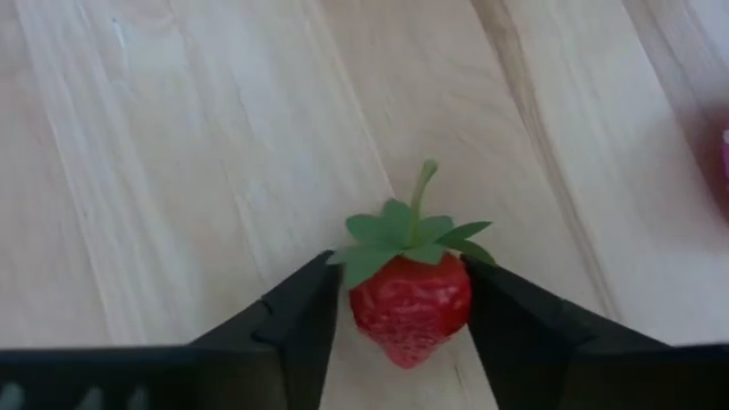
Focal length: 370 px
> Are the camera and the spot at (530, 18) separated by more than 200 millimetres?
no
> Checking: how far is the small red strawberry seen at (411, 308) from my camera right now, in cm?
8.7 centimetres
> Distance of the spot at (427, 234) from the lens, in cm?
10.0 centimetres
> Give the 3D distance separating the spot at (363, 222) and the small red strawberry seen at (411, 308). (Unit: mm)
28 millimetres
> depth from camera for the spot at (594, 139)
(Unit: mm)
112 millimetres
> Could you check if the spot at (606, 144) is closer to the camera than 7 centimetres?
no
